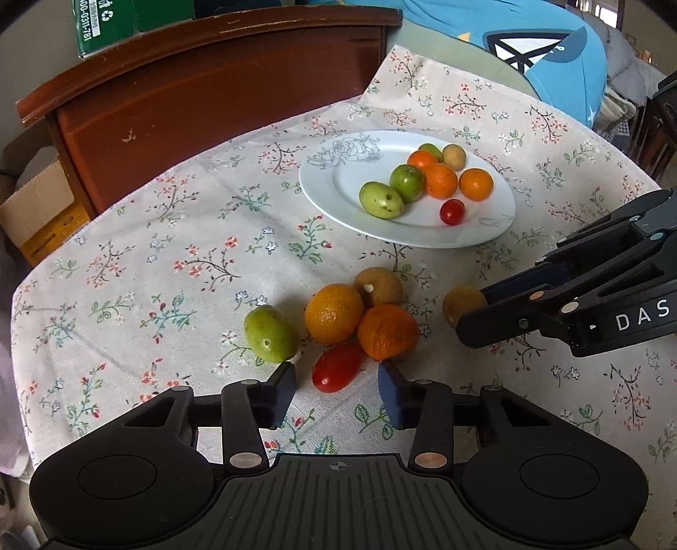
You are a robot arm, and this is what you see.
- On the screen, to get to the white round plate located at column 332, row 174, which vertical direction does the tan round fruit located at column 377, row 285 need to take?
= up
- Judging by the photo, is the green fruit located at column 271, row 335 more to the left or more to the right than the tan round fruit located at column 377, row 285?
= left
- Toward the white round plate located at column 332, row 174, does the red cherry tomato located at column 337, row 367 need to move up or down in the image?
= up
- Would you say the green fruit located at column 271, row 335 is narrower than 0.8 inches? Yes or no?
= No
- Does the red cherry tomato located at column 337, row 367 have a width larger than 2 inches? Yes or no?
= No
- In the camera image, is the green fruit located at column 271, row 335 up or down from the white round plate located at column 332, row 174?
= down
